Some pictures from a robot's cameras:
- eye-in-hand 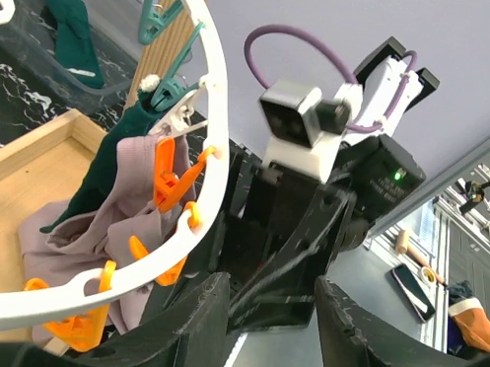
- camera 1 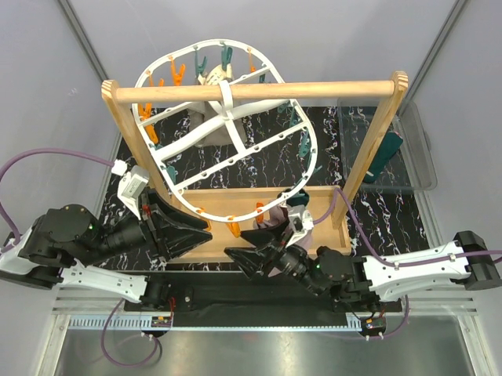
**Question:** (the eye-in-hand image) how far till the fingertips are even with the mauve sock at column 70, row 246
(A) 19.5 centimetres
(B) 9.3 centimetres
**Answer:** (A)

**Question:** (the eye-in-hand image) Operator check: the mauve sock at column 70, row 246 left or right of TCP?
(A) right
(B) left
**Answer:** (B)

